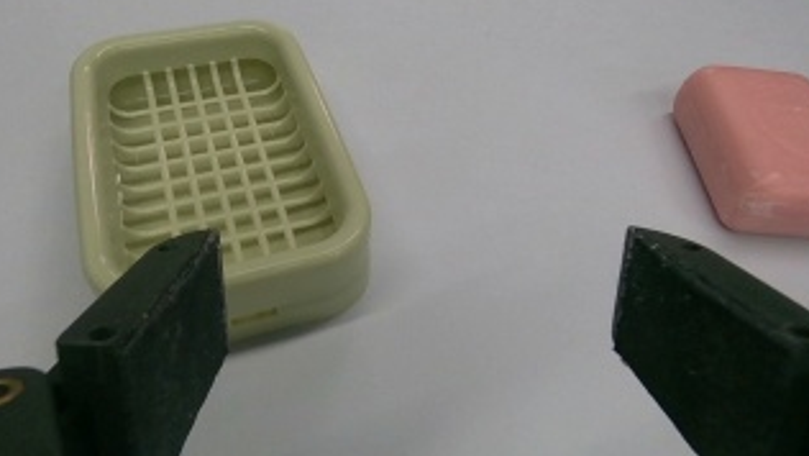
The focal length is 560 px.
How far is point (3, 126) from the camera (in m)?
0.22
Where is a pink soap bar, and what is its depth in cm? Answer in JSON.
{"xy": [794, 185], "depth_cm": 20.2}
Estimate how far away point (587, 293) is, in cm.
19.7
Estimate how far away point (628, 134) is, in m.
0.25
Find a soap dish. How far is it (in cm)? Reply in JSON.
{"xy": [211, 149], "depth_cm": 20.3}
